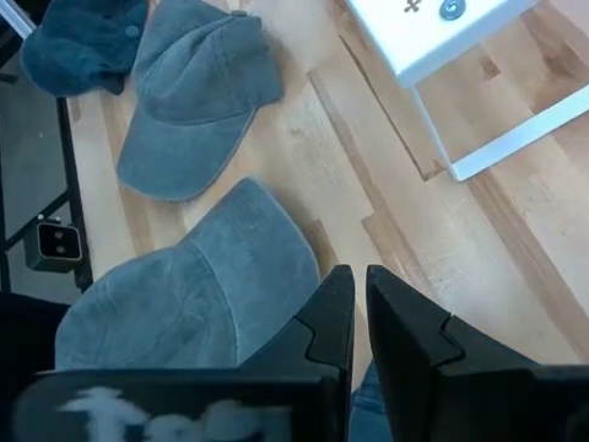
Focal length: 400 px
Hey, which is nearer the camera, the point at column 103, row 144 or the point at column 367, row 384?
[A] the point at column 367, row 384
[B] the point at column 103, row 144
[A] the point at column 367, row 384
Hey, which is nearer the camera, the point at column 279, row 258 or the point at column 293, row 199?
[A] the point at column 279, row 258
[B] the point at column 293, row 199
[A] the point at column 279, row 258
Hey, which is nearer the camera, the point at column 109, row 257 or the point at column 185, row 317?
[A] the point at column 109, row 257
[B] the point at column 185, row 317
[B] the point at column 185, row 317
